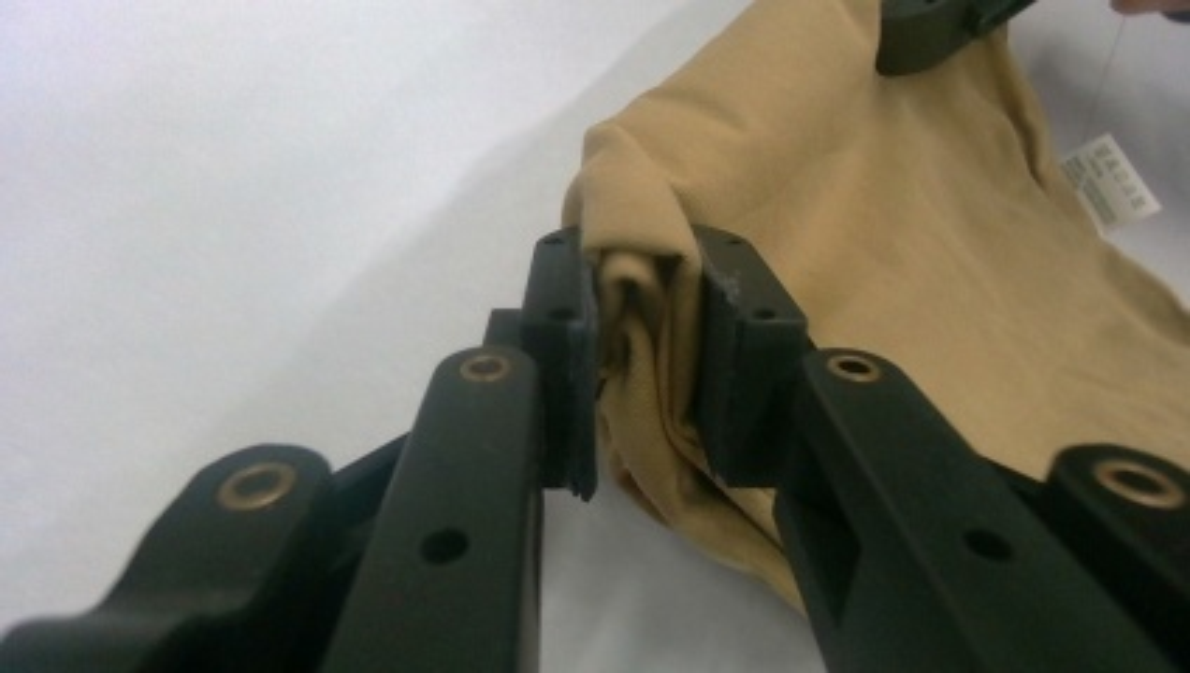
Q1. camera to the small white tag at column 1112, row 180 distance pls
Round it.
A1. 21 centimeters.

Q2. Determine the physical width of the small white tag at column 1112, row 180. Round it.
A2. 2 centimeters.

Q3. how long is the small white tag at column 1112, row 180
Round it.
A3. 3 centimeters.

